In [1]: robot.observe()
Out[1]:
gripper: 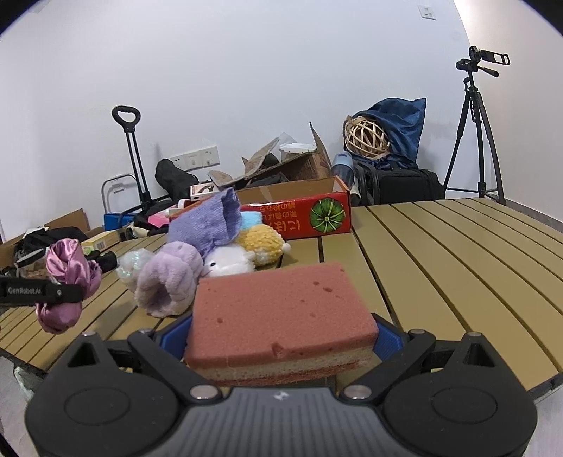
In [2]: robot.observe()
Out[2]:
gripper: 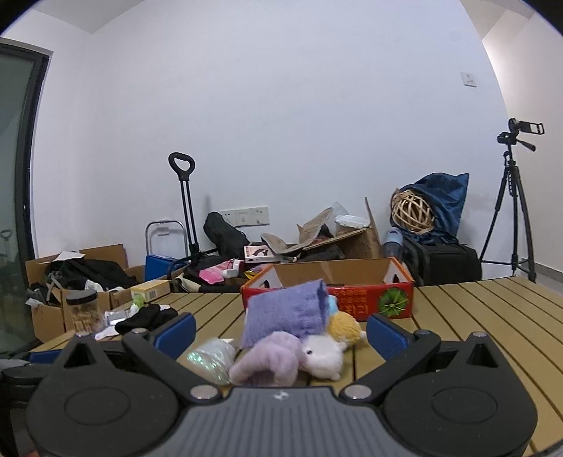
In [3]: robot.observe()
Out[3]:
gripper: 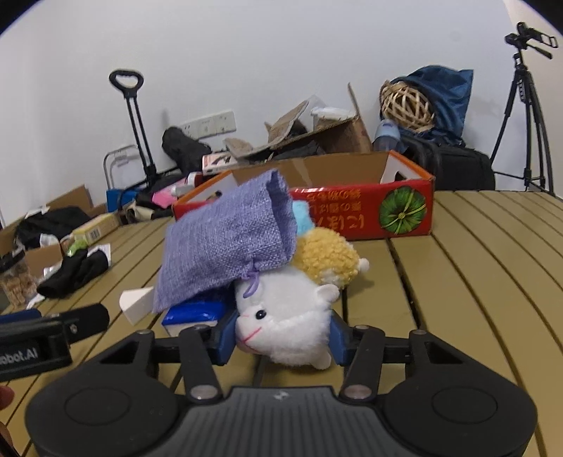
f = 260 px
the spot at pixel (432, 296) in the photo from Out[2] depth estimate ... 20.9 inches
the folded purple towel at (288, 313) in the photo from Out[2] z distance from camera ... 13.8 inches
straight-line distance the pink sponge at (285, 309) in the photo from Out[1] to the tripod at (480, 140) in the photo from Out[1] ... 43.8 inches
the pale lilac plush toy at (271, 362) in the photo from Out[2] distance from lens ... 10.2 inches
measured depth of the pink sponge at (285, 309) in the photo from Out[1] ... 5.1 inches
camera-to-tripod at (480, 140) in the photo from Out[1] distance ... 29.5 inches
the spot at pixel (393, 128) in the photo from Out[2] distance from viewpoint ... 42.6 inches
